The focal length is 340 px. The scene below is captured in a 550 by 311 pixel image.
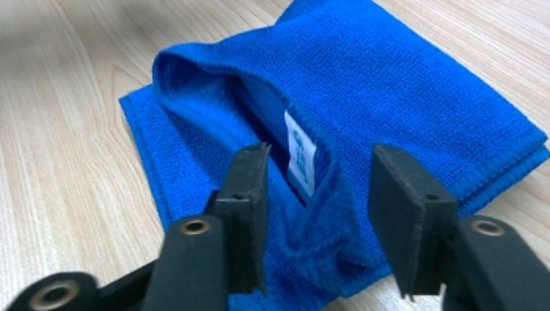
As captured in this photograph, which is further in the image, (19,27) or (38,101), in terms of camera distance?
(19,27)

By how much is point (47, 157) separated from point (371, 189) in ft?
0.592

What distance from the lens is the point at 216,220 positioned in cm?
7.1

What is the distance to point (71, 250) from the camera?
0.157 meters

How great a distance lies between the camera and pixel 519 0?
0.220 metres

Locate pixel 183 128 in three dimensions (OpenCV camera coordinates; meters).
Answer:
(-0.047, -0.014, 0.176)

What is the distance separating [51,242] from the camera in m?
0.161

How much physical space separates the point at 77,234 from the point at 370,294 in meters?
0.133

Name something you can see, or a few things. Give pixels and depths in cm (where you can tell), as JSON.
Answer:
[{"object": "white label", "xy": [299, 153]}, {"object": "cloth", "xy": [398, 79], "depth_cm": 15.1}]

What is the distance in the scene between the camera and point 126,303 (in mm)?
65

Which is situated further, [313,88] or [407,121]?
[313,88]

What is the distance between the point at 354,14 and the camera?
0.169 m

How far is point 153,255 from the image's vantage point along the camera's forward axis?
15.0 centimetres

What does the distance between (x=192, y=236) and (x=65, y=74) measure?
0.722 feet

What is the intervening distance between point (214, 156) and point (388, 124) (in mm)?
81

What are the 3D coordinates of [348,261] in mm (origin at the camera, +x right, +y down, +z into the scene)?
(24, 34, 109)

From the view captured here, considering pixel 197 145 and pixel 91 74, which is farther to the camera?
pixel 91 74

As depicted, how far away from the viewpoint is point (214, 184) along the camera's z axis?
0.162 metres
